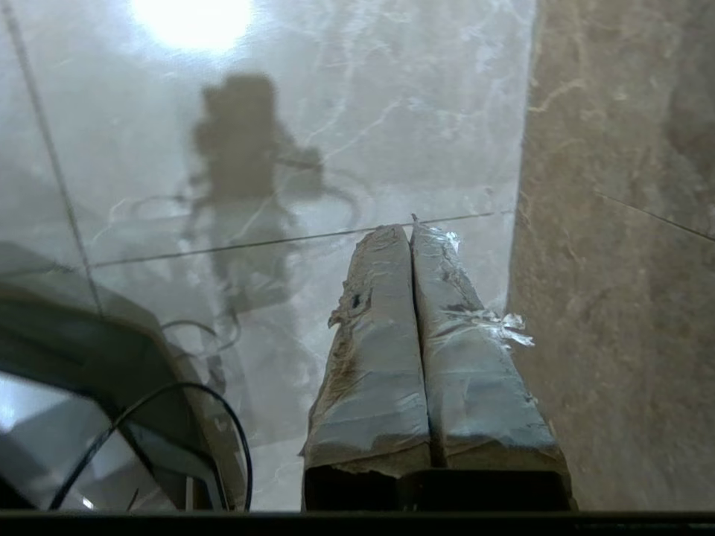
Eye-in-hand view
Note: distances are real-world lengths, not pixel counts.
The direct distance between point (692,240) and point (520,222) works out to 0.278 meters.
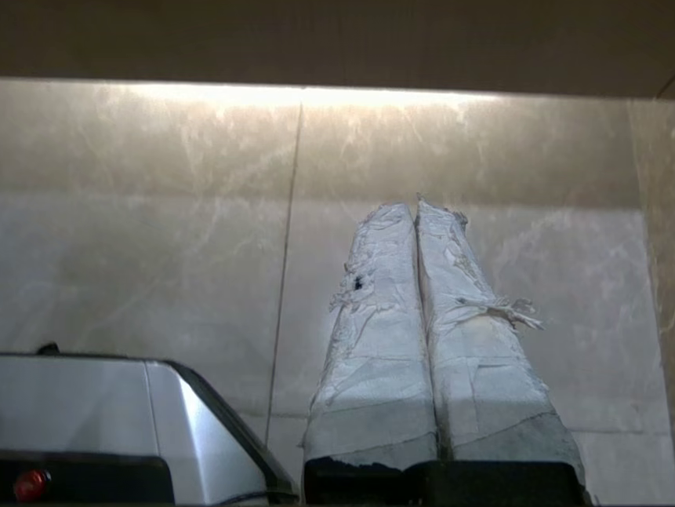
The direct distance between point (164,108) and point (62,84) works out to 0.198 meters.
